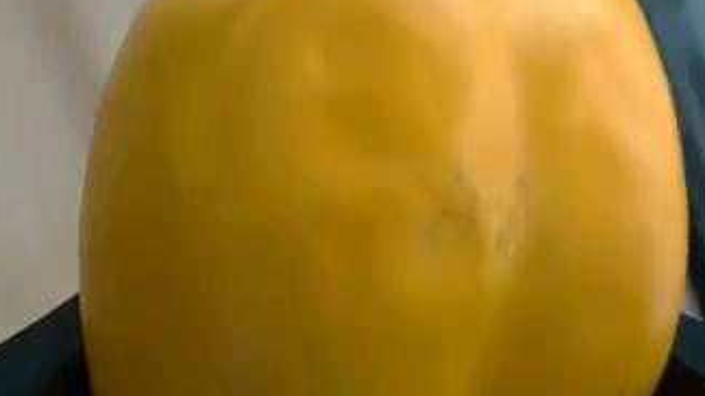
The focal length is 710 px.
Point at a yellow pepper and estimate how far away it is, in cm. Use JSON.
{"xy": [381, 218], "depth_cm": 6.9}
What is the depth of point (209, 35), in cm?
7.3
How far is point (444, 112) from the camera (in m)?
0.069
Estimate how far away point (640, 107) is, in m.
0.076
